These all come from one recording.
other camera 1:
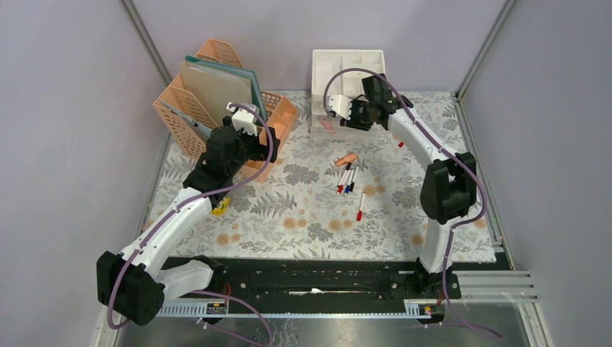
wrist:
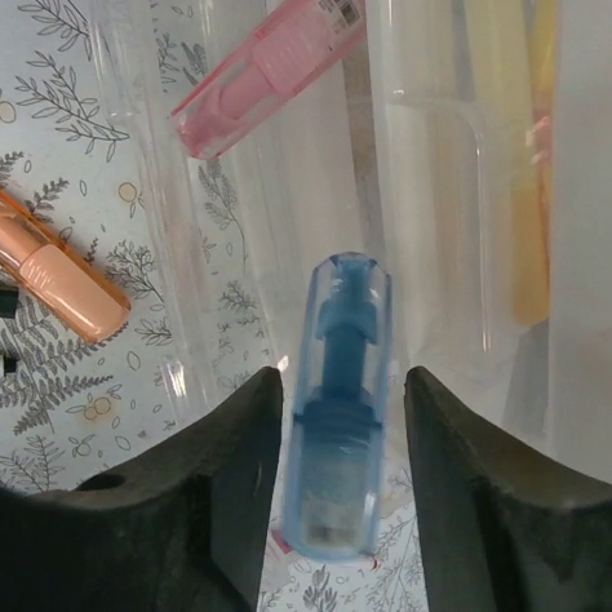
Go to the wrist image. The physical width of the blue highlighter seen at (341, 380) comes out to 2.3 centimeters.
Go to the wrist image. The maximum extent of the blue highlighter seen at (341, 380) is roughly 7.7 centimeters.
